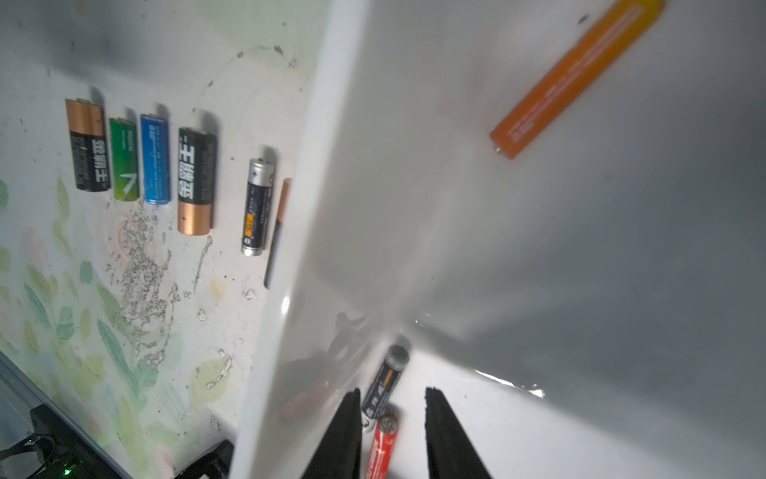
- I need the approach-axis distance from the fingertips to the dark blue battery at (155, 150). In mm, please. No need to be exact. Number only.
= 91
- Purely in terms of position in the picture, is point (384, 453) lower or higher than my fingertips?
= lower
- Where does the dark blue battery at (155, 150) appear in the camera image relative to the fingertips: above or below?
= above
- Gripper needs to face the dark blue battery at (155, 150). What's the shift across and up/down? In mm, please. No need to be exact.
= left by 128 and up by 66
